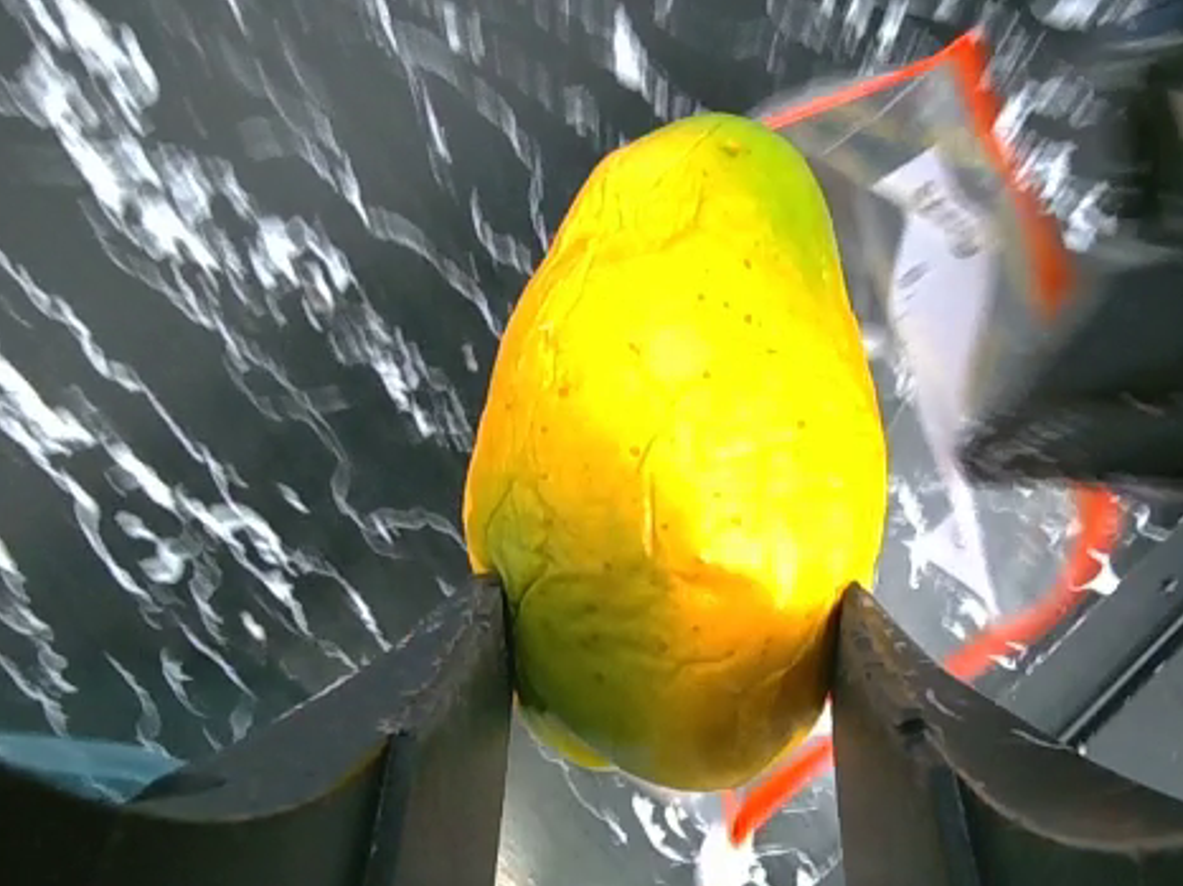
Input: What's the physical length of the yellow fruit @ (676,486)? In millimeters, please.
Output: 99 mm
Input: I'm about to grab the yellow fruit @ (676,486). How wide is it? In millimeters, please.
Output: 58 mm
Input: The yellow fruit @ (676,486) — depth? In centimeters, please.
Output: 12.2 cm
